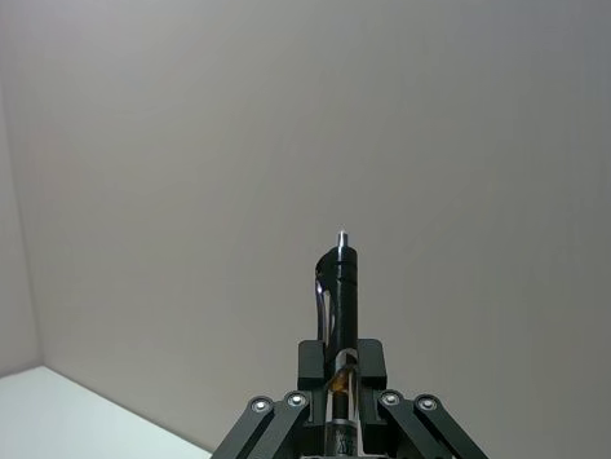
* **pixel (547, 428) camera range:** 29 cm.
* **pixel (547, 428) ↔ pixel (597, 30) distance:** 22 cm.
* **depth reading for pixel (246, 429):** 14 cm.
* **pixel (451, 270) or pixel (598, 292) farther away:** Pixel (451, 270).
* **pixel (593, 292) z distance from camera:** 27 cm.
* **Euclidean distance pixel (598, 292) to pixel (368, 7):** 22 cm.
